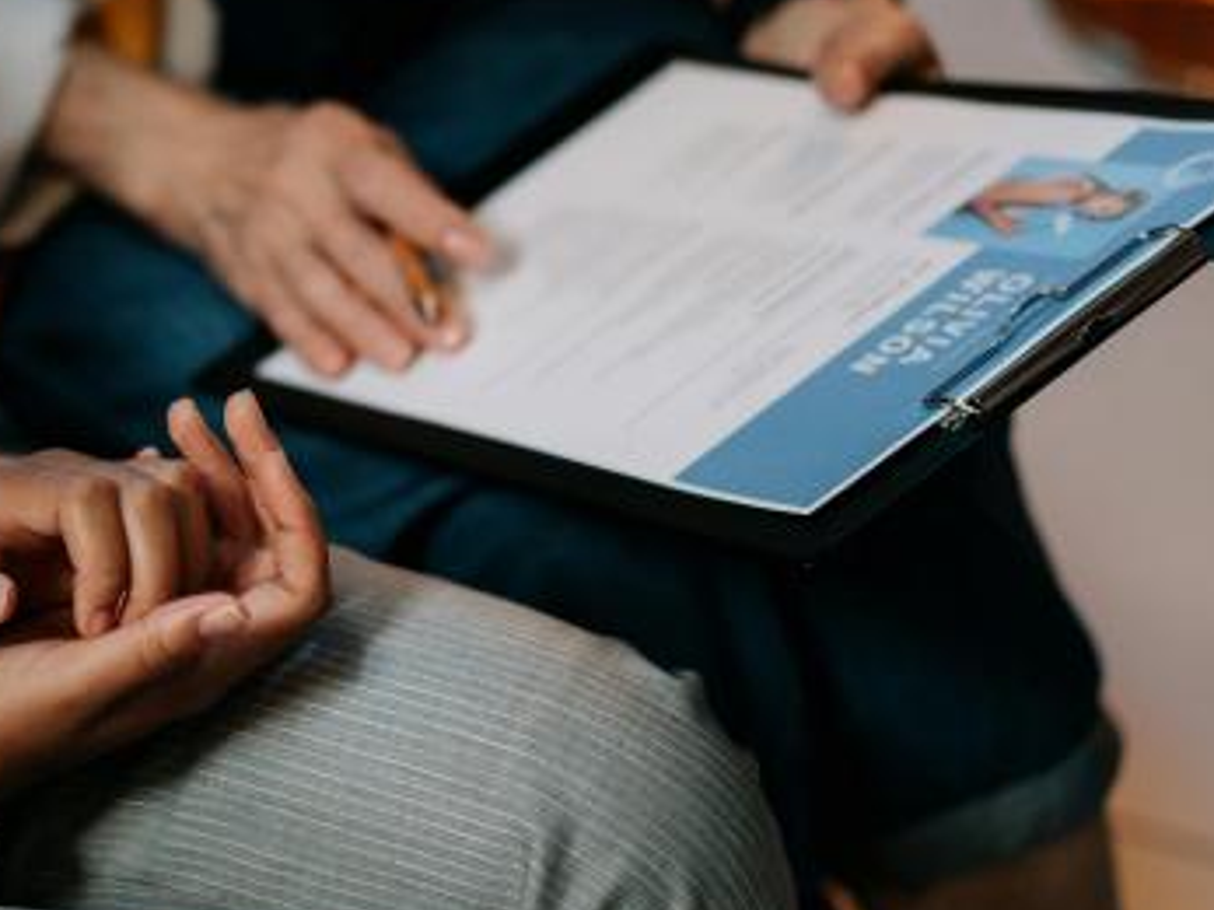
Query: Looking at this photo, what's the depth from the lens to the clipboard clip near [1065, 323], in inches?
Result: 48.6 in
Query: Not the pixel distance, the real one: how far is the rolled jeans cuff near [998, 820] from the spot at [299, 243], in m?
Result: 0.375 m
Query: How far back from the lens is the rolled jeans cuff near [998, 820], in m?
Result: 1.411 m
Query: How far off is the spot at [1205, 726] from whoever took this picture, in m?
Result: 1.850 m
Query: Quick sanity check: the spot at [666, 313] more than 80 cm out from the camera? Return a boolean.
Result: true
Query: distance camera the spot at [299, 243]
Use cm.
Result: 144.2 cm
